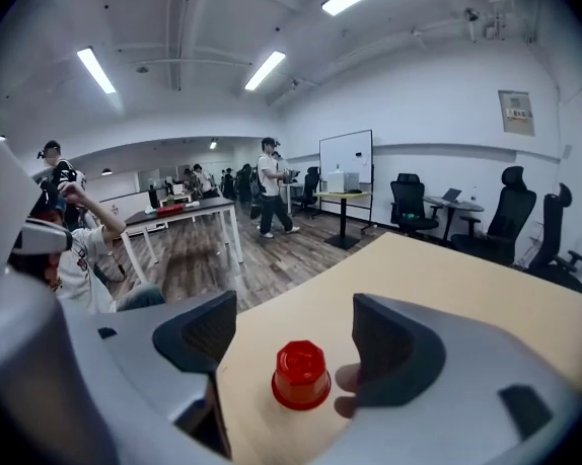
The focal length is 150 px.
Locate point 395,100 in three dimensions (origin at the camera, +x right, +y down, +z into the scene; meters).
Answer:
(1.606, -1.970, 1.556)

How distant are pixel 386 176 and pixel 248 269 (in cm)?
253.6

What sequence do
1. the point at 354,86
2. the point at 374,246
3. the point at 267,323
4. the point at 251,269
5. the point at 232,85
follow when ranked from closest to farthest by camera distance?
1. the point at 267,323
2. the point at 374,246
3. the point at 251,269
4. the point at 354,86
5. the point at 232,85

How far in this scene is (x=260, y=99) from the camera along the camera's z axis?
3.332 metres

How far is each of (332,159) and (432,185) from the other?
71.41 inches

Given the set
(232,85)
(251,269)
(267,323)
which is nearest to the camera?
(267,323)

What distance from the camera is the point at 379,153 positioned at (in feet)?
7.150

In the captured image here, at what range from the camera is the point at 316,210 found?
385.3cm

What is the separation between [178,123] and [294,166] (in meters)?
3.146

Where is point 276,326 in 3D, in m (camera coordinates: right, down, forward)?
(-0.025, 0.161, 0.241)

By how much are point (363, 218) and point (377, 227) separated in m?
0.335

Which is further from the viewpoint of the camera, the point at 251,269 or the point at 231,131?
the point at 231,131

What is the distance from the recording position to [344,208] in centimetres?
201.8

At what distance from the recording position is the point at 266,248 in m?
2.145

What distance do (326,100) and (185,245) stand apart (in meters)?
3.933

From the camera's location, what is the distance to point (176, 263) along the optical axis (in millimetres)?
1765

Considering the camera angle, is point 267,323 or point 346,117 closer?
point 267,323

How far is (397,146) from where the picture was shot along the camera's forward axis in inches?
74.36

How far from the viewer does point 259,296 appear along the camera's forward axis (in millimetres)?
1296

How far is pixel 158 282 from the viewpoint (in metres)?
1.394

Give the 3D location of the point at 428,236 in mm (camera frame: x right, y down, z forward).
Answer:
(2078, 98, 1861)

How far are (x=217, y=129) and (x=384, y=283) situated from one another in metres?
4.301

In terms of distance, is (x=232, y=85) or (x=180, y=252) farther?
(x=232, y=85)
